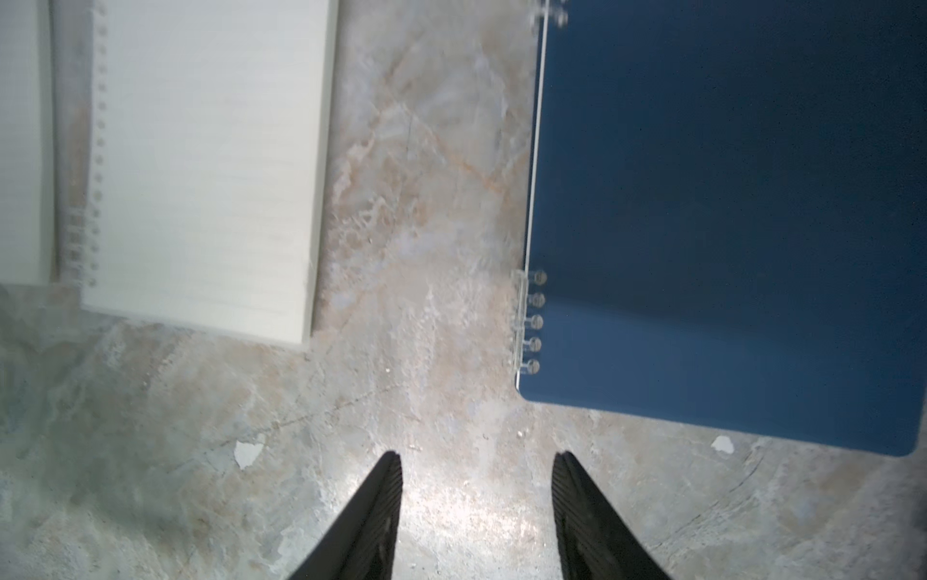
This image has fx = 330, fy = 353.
Question: Exchanging the dark blue notebook located at 725,242 with the cream notebook located at 214,73, does the cream notebook located at 214,73 travel toward the image's left or right side?
a. right
b. left
Answer: a.

Question: Which way in the image would the cream notebook located at 214,73 need to slide to cover the dark blue notebook located at 725,242, right or left?
a. left
b. right
Answer: b.

